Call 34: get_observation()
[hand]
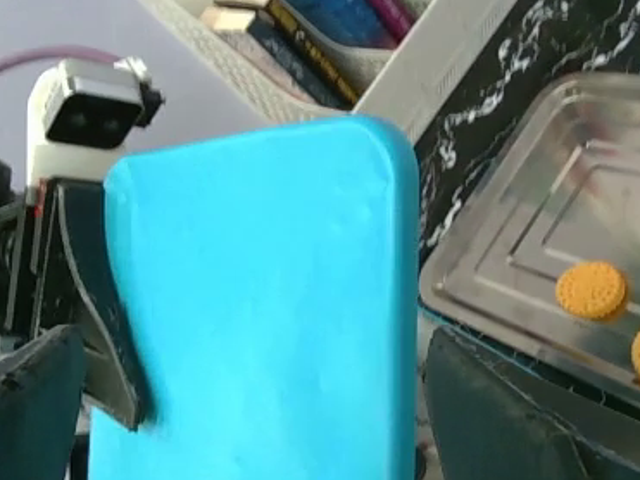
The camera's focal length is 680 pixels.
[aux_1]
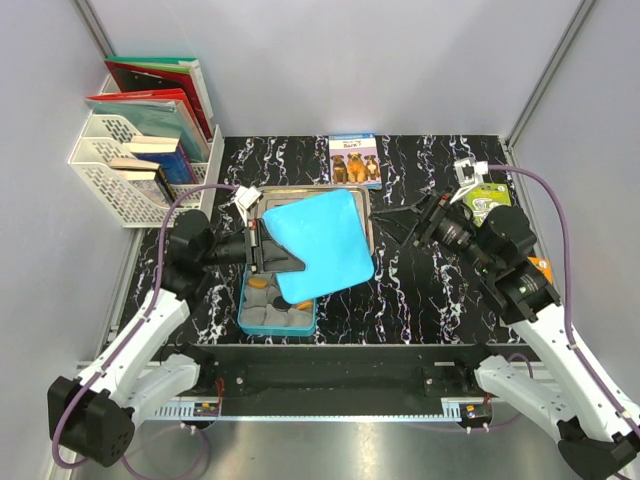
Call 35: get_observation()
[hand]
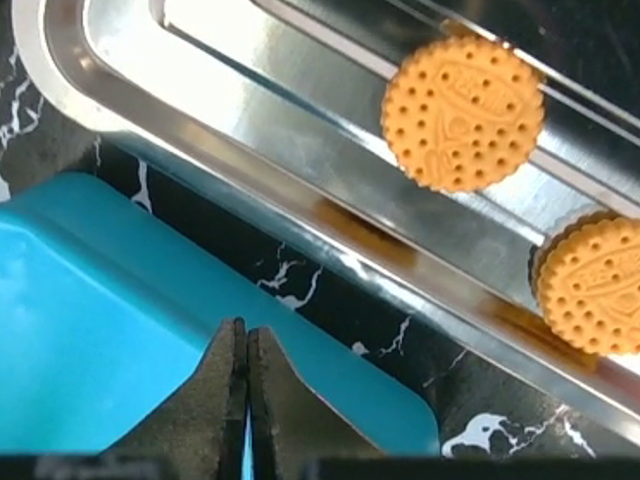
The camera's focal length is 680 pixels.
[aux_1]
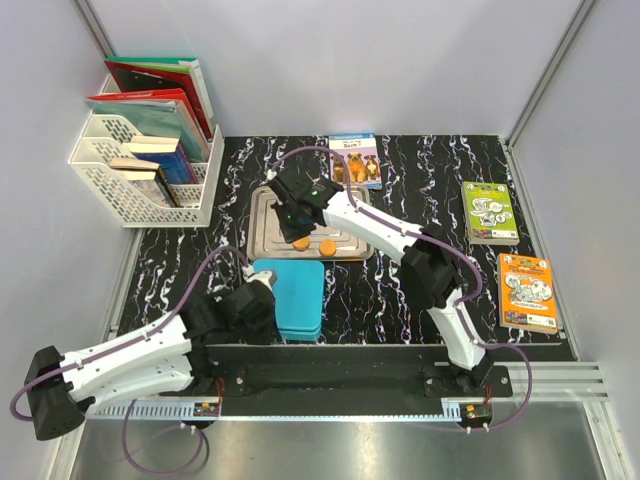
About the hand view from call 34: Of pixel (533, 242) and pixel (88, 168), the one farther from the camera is pixel (533, 242).
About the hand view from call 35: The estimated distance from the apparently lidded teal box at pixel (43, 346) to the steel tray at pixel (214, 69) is 10.6 centimeters.
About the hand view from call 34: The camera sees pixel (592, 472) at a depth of 7.6 centimeters.
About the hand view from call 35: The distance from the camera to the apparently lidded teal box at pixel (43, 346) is 19.7 centimeters.
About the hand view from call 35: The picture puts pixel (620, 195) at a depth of 22.5 centimeters.
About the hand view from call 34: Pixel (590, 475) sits 7.6 centimeters from the camera.
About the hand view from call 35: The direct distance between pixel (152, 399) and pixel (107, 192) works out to 7.8 centimeters.
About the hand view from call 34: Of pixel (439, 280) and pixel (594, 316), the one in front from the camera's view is pixel (594, 316).
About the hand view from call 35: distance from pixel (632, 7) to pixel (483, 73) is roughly 4.6 centimeters
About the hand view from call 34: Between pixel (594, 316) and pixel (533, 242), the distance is 9.6 centimeters.
